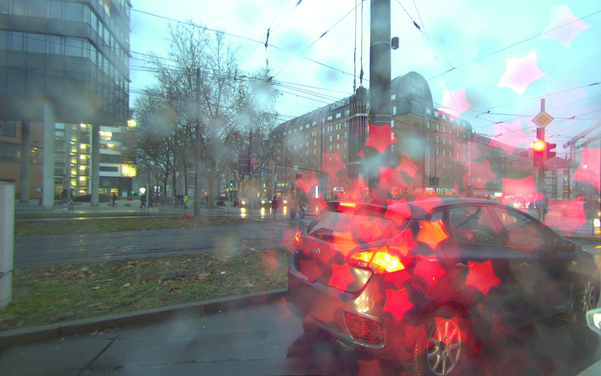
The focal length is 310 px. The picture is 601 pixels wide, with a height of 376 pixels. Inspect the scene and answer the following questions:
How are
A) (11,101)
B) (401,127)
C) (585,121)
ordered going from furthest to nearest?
(401,127), (11,101), (585,121)

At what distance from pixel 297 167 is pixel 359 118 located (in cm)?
1527

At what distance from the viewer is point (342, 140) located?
249 inches

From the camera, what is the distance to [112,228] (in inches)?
519

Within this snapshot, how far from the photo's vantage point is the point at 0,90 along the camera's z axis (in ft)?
90.0

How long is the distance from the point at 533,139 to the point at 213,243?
30.9 meters

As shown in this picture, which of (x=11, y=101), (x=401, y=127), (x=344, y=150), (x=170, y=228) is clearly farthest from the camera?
(x=401, y=127)

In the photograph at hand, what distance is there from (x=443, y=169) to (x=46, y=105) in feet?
249

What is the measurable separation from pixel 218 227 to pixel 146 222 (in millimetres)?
4551

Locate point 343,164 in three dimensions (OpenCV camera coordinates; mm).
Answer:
(859, -512, 6433)

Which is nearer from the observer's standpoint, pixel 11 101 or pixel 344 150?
pixel 344 150

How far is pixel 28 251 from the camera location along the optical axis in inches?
322

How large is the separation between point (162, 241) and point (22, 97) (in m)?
30.8

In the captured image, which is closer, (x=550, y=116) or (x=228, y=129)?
(x=550, y=116)

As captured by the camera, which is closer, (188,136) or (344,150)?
(344,150)

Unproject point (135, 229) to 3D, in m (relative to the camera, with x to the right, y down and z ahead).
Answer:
(-7.23, 1.62, 13.31)

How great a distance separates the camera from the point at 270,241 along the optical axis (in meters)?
10.5

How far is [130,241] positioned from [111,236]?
195cm

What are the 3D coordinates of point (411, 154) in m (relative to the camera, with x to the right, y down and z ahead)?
(23.66, -7.60, 67.10)

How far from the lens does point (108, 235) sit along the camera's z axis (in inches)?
449

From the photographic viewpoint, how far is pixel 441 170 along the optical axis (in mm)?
75867

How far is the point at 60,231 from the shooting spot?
12361 mm

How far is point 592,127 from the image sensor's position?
9355 millimetres
